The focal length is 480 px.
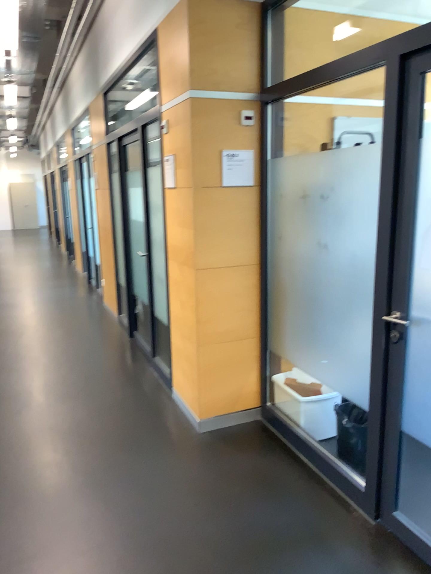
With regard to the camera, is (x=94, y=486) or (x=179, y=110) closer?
(x=94, y=486)

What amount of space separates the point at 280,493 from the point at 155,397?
1.45 m

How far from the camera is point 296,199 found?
9.34 feet

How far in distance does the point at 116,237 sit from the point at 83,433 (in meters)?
2.25

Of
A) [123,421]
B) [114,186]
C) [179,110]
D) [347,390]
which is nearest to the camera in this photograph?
[347,390]

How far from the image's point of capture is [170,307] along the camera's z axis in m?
3.11

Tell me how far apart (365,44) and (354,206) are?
1.54m

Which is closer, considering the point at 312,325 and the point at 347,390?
the point at 347,390

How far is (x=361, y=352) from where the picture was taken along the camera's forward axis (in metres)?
2.20

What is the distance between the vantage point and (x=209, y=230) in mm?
2928

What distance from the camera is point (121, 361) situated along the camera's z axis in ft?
14.6

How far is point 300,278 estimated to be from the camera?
8.73 feet

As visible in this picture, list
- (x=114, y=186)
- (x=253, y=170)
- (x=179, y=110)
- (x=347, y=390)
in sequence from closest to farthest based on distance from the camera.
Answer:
1. (x=347, y=390)
2. (x=179, y=110)
3. (x=253, y=170)
4. (x=114, y=186)

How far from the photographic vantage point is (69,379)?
4.03 metres

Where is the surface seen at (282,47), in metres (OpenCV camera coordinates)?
(0.42, -1.43, 2.92)

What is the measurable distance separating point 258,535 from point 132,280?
2960 millimetres

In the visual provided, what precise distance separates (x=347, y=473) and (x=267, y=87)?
6.81 feet

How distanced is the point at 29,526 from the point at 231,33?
9.26 ft

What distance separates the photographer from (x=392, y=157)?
1918 millimetres

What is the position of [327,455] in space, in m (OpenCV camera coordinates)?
(0.61, 0.94, 2.56)

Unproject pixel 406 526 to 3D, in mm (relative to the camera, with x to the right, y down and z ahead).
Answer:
(888, 1142, 2211)

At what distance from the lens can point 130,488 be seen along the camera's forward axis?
2553mm

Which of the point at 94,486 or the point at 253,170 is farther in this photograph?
the point at 253,170
